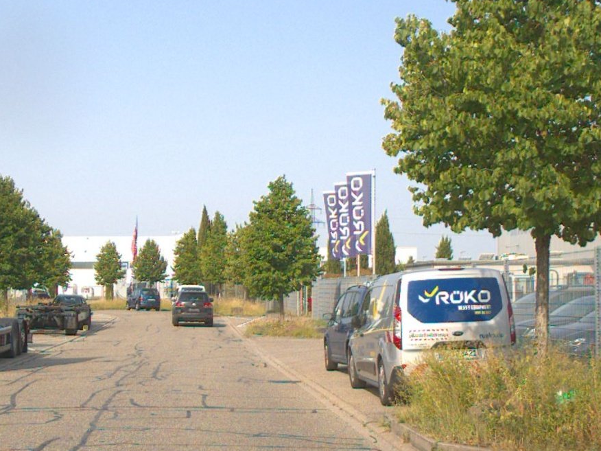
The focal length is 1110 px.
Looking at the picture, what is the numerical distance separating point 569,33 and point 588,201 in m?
1.80

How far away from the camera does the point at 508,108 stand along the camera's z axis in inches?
408

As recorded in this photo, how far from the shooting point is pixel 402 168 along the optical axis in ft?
39.0

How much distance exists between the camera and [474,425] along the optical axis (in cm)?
1046

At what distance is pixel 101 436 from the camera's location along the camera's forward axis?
459 inches

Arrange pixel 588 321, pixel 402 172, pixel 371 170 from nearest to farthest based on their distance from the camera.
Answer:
pixel 402 172
pixel 588 321
pixel 371 170

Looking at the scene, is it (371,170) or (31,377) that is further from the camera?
(371,170)

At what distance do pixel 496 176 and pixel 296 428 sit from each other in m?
3.93

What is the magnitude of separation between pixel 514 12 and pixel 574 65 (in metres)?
1.44

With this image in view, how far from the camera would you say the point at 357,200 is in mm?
43729

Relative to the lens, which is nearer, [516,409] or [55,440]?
[516,409]

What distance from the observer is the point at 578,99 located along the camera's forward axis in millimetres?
10951

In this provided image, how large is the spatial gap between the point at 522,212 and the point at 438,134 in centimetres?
105

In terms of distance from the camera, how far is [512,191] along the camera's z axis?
10.9m

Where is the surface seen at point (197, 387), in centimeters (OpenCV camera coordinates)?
(-175, 261, 1861)

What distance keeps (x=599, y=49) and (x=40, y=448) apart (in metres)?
6.40

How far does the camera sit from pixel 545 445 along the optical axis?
9781 millimetres

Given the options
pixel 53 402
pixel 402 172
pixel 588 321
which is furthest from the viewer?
pixel 588 321

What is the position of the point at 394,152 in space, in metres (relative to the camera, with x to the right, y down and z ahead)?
(0.99, -0.73, 11.93)

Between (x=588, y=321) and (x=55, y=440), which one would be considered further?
(x=588, y=321)

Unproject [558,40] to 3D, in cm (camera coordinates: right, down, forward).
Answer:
(231, -158, 1033)

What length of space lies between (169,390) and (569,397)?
9074 millimetres

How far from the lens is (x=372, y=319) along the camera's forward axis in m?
14.7
